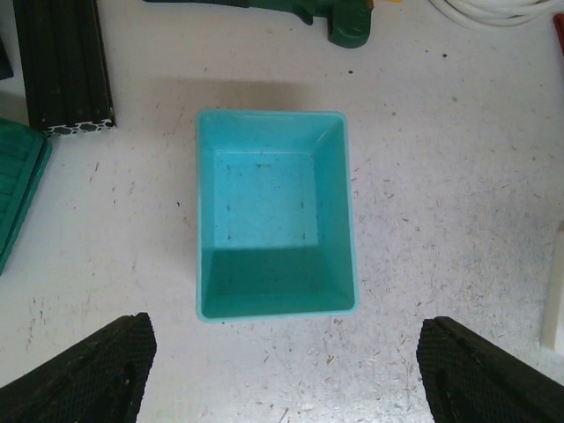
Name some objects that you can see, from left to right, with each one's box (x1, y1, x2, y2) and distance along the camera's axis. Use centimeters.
1. black plastic part: [14, 0, 115, 134], 27.8 cm
2. teal plastic bin: [197, 109, 358, 322], 30.1 cm

